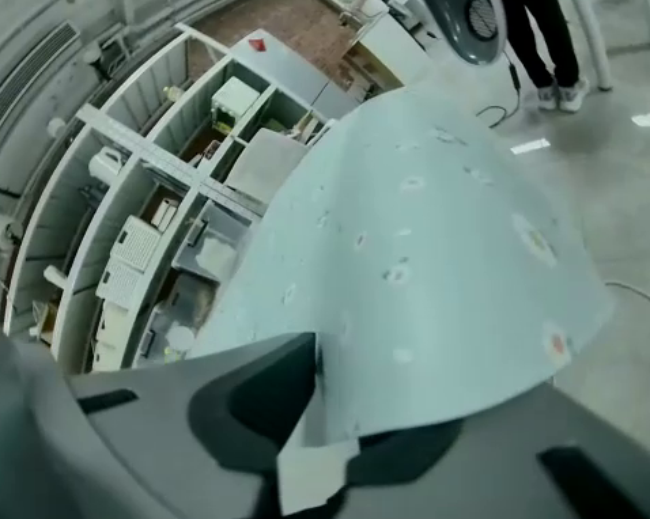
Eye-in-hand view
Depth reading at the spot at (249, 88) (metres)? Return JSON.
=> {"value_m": 1.125}
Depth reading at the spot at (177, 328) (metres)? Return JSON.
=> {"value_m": 1.030}
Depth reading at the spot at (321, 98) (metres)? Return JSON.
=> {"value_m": 1.431}
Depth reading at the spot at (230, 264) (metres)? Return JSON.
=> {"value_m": 1.141}
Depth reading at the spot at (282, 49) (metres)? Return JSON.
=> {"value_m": 1.207}
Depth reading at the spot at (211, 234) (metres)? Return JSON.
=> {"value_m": 1.133}
